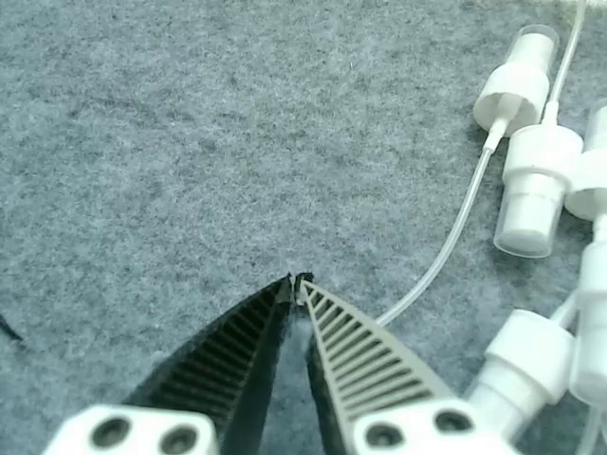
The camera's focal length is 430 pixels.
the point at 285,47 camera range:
7.4 inches
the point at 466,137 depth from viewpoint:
6.5 inches
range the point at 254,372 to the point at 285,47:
5.6 inches
